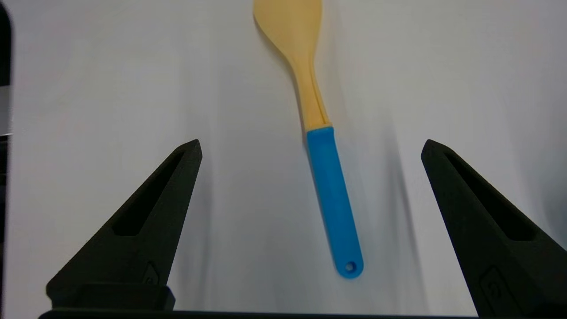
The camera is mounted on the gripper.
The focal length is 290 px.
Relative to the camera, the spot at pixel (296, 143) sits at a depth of 0.173 metres.
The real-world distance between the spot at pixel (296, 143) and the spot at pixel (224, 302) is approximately 0.102 metres.
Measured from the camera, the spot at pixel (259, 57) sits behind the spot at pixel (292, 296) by 0.024 metres.
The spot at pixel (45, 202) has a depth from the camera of 0.179 metres.
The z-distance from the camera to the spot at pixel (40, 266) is 0.173 metres.
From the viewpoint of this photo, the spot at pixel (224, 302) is 0.162 metres away.
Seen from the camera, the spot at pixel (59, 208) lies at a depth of 0.178 metres.
